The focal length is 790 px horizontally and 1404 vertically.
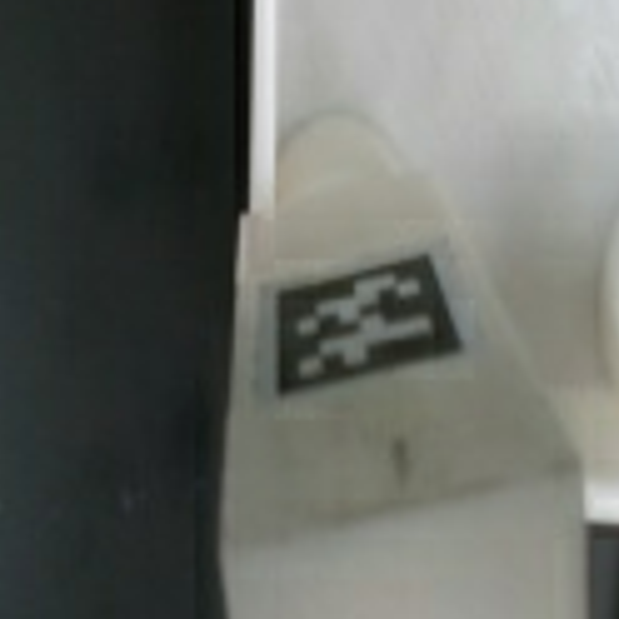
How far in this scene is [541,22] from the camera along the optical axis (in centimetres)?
14.9

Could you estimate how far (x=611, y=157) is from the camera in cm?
15.5

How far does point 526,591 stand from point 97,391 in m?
0.110

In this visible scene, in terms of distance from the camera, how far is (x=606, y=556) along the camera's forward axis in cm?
17.3

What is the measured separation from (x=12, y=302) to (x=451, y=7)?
91 millimetres

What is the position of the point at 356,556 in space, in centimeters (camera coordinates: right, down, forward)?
(0.4, 1.2, 6.7)

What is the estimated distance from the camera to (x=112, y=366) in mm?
159

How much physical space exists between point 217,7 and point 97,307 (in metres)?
0.042

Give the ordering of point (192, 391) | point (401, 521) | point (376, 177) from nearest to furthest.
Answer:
point (401, 521) → point (376, 177) → point (192, 391)

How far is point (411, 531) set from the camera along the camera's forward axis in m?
0.068

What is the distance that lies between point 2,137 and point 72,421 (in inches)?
1.38

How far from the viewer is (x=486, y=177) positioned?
15.4cm

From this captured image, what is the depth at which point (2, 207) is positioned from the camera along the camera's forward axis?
0.152 m

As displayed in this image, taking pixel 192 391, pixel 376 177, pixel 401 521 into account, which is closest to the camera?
pixel 401 521

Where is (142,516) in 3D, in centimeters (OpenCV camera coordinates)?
(-3.6, 2.5, 16.6)

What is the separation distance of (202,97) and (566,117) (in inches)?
2.73

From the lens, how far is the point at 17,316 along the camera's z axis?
0.513 feet

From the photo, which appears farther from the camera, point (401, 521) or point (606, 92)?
point (606, 92)

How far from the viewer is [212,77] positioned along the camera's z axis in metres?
0.149

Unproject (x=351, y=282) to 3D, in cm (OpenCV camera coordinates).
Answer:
(0.6, -0.2, 10.3)

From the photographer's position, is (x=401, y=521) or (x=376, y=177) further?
(x=376, y=177)

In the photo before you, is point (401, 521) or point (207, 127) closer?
point (401, 521)

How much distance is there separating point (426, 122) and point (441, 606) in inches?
3.53
